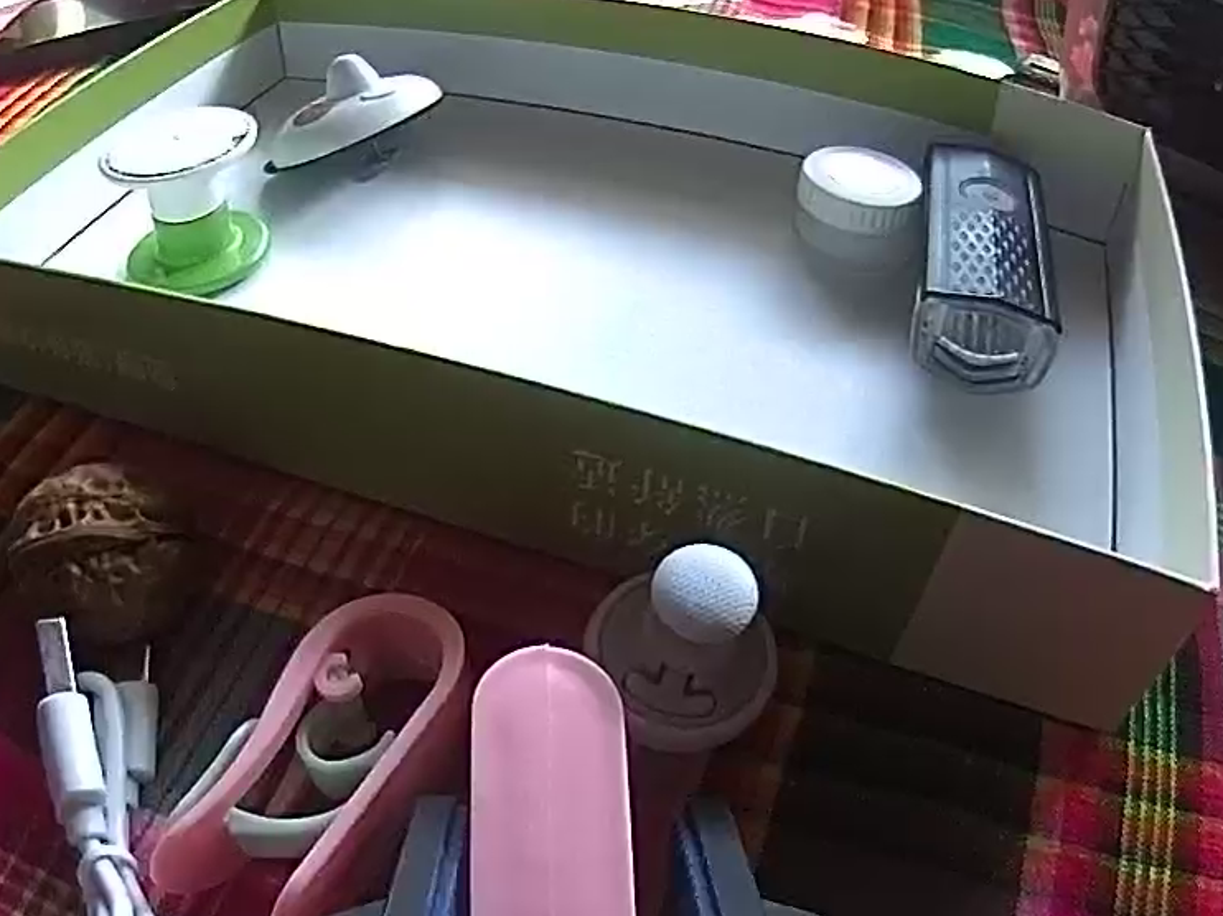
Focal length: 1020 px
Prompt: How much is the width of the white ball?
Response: 13 mm.

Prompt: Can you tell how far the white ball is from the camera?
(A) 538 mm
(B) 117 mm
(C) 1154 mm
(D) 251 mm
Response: B

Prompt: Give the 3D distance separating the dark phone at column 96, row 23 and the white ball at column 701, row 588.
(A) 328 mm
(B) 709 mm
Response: A

